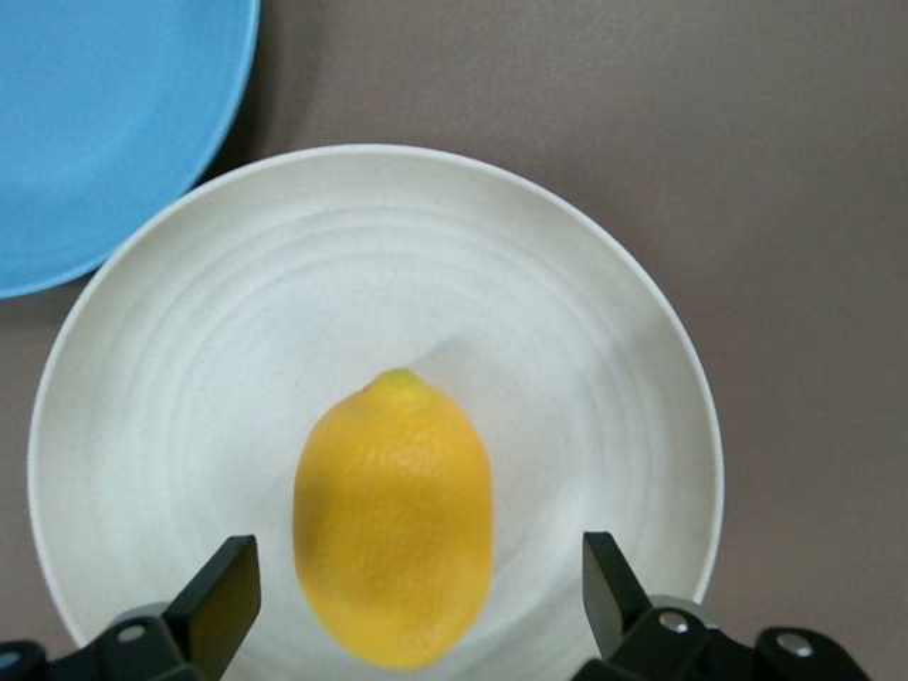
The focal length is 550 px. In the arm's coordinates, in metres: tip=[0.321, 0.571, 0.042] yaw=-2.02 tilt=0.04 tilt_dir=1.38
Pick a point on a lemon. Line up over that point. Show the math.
Lemon: at (395, 518)
Where the gripper would land: (421, 542)
Error right in the image ≈ -0.006 m
Error up in the image ≈ 0.012 m
Image right, in the arm's axes = (cos(yaw), sin(yaw)) = (cos(-2.02), sin(-2.02)) = (-0.434, -0.901)
Image up, in the arm's axes = (-sin(yaw), cos(yaw)) = (0.901, -0.434)
Move = error right × image right + error up × image up = -0.006 × (-0.434, -0.901) + 0.012 × (0.901, -0.434) = (0.013, 0.000) m
Target = tip + move = (0.321, 0.571) + (0.013, 0.000) = (0.334, 0.571) m
Length of the move = √(0.013² + 0.000²) = 0.013 m
Lined up to begin with (within 0.02 m)? 0.013 < 0.02, so yes
